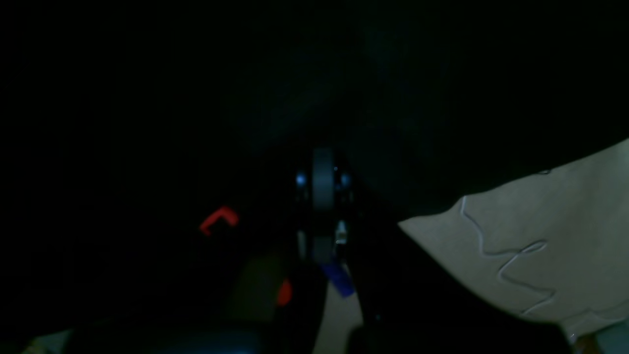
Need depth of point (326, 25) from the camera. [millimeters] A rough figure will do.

138 millimeters

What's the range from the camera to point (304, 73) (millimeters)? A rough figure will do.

150 millimeters

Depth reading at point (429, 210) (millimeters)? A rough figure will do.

179 millimeters

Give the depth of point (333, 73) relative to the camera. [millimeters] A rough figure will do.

148 millimeters

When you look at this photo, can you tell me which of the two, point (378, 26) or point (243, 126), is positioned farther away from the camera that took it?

Point (243, 126)

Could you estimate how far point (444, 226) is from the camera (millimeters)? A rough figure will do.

1119 millimeters

